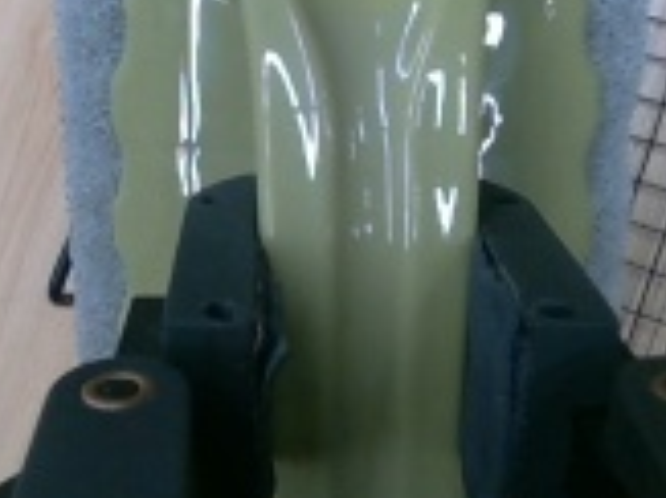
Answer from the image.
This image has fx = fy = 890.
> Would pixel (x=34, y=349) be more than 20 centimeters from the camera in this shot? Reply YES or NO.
YES
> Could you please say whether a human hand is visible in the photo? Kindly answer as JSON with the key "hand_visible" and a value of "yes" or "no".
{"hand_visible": "no"}
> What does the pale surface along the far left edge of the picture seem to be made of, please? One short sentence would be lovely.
It seems to be made of wood or a wood-look material.
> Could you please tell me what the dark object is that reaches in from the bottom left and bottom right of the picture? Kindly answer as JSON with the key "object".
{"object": "gripper jaws"}
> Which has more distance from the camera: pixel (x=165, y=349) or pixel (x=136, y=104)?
pixel (x=136, y=104)
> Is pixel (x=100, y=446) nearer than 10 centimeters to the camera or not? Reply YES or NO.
YES
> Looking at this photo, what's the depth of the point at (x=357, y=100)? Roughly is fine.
around 9 centimeters
